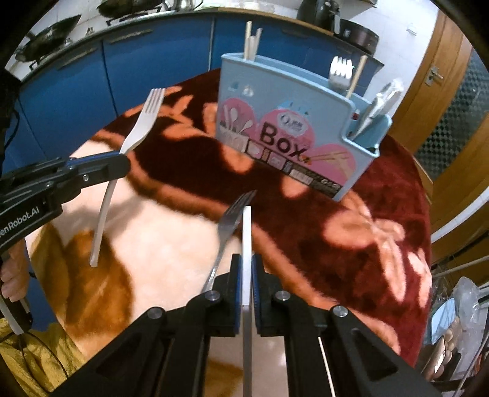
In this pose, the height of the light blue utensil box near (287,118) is 10.7 centimeters.
